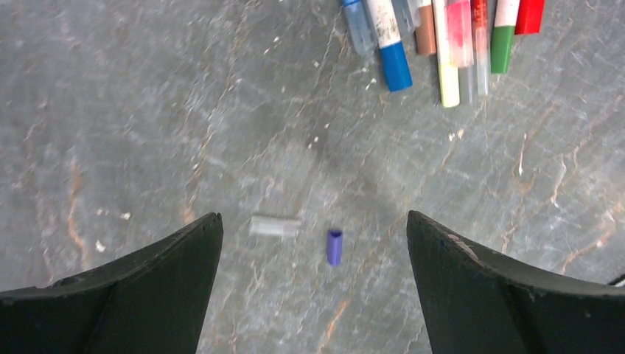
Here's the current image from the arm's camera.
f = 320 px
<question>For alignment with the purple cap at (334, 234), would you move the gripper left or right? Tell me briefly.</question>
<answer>Hmm, right.</answer>
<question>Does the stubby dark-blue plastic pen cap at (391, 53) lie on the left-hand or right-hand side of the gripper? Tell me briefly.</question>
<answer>Looks like right.</answer>
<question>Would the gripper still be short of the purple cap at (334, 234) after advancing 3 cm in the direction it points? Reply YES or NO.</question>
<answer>YES.</answer>
